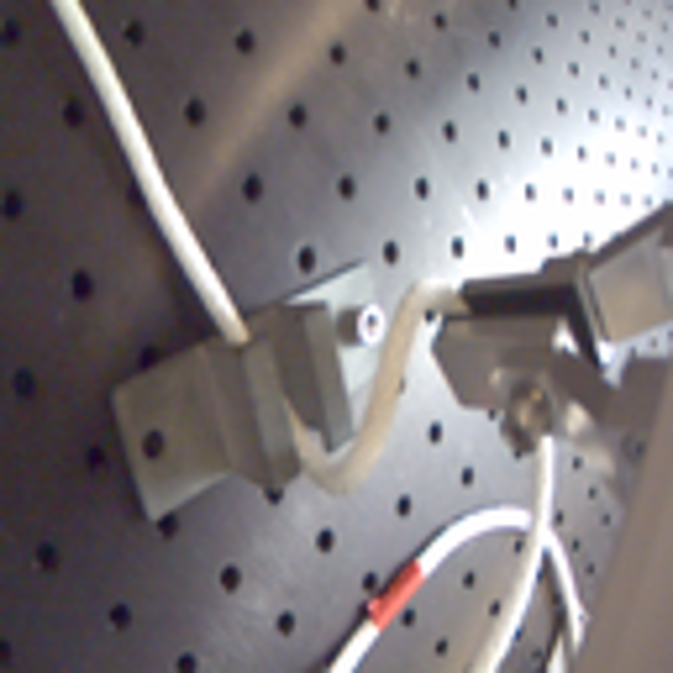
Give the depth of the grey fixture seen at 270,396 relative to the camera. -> 13.5 centimeters
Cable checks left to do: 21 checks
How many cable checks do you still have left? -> I have 21 cable checks left to do.
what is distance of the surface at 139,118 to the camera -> 14.1 centimeters
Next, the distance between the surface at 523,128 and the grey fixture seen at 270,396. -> 16.7 centimeters
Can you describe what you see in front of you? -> I see pale cables, one held by a grey clamp-like bracket and others by a connector, in front of a dark metal surface full of small holes.
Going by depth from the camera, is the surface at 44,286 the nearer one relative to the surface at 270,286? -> yes
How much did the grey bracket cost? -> I can't tell its price from here.
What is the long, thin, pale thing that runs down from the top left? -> A cable.
